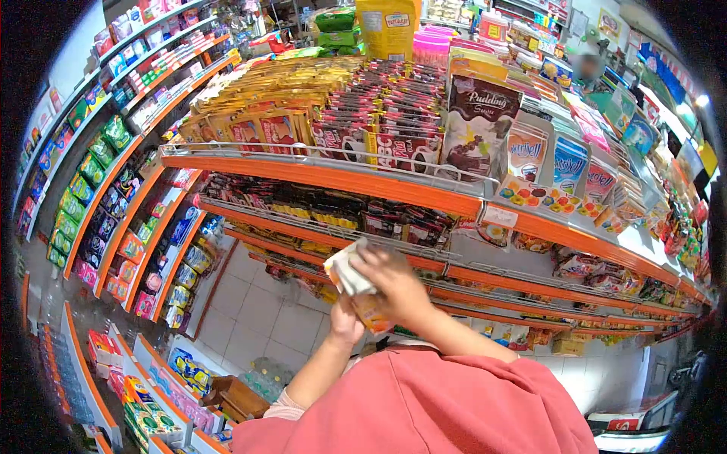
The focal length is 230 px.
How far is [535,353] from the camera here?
42.55 inches

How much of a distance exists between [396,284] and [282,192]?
38.8cm

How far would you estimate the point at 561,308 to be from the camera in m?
0.641

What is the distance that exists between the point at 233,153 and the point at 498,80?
494 mm

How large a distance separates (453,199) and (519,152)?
140 mm

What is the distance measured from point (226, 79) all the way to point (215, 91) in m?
0.089

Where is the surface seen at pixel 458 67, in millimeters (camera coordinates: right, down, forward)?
(139, -260, 275)

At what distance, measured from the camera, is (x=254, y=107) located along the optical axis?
1.157 feet

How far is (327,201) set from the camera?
0.546m

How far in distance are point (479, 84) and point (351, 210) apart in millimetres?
394

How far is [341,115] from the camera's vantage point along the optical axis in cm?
32.7

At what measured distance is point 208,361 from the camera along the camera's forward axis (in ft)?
3.839

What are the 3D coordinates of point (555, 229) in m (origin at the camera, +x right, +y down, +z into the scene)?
(0.323, -0.007, 0.308)

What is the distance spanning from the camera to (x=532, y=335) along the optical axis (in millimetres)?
1070

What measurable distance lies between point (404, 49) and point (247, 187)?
58.4 cm

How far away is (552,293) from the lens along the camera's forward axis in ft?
1.819

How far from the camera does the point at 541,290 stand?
56.3cm

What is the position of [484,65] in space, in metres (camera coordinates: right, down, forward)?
(0.185, -0.271, 0.266)
